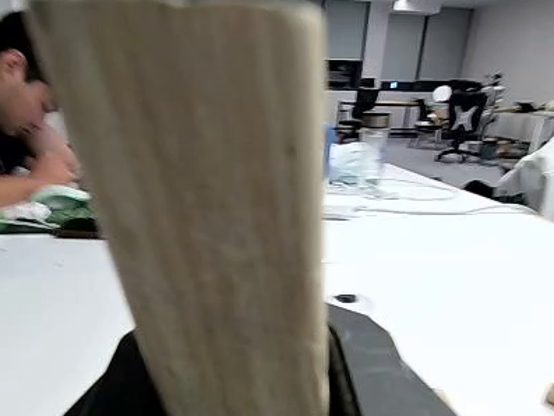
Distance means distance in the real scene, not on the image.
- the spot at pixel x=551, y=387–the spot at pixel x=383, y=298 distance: 17.7cm.
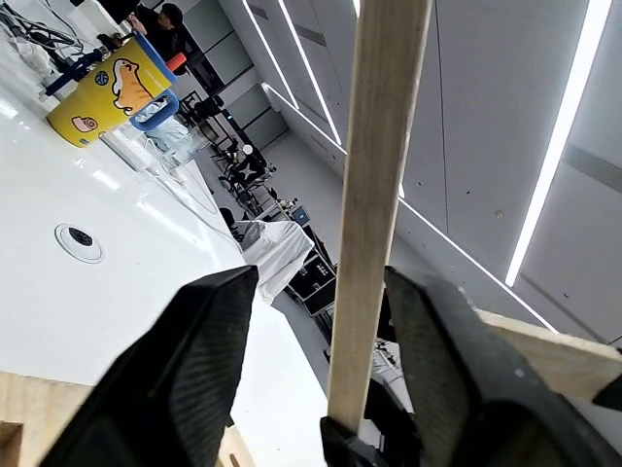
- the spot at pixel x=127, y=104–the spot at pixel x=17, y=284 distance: 37.9cm.
